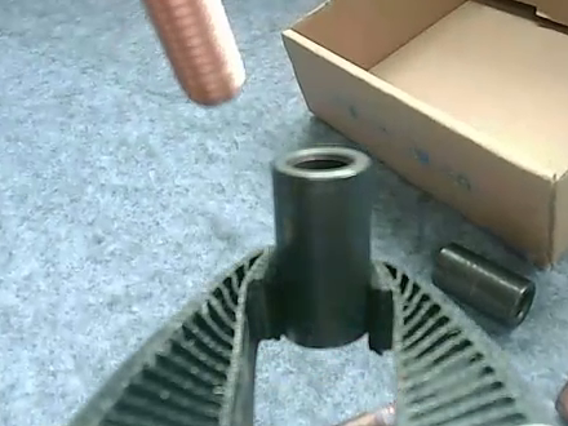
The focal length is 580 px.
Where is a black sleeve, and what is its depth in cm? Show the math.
Pixel: (320, 233)
Opposite edges: (321, 146), (321, 347)
Size in the image = 347 - 146 = 201 px
Physical size ~ 4.0 cm
Depth = focal length * physical size / size in the image = 580 * 4.0 / 201 = 11.5 cm
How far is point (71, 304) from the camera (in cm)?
25.9
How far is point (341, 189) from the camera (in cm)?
10.6
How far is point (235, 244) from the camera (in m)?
0.262
